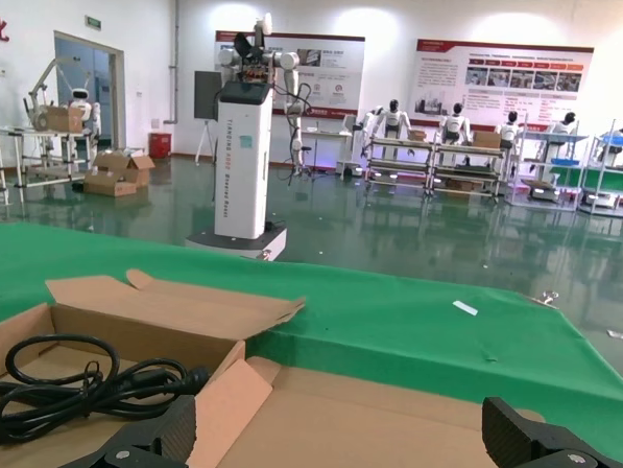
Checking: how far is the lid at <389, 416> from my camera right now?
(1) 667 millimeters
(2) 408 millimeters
2
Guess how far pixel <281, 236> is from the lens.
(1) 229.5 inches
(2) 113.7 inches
2
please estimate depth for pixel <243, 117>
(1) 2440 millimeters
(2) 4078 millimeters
1
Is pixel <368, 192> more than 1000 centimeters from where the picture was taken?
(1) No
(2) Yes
1
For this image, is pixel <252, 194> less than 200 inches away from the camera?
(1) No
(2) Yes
2
